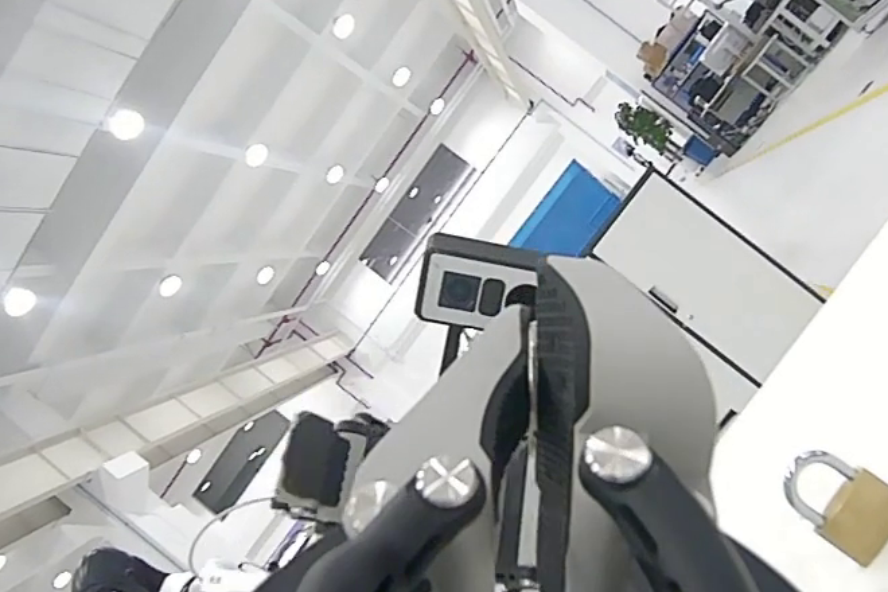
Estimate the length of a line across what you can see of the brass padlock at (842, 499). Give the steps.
Real size ~ 4.2 cm
Endpoints: (818, 533), (864, 469)
Apparent size = sqrt((864 - 818)**2 + (533 - 469)**2) = 79 px
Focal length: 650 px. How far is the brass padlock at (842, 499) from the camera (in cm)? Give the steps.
Distance = focal length * real size / apparent size = 650 * 4.2 / 79 = 34.6 cm
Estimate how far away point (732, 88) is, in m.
5.771
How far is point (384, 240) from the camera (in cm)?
658.5
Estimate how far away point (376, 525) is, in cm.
7.6
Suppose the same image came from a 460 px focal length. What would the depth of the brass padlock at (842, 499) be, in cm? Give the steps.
Distance = focal length * real size / apparent size = 460 * 4.2 / 79 = 24.5 cm
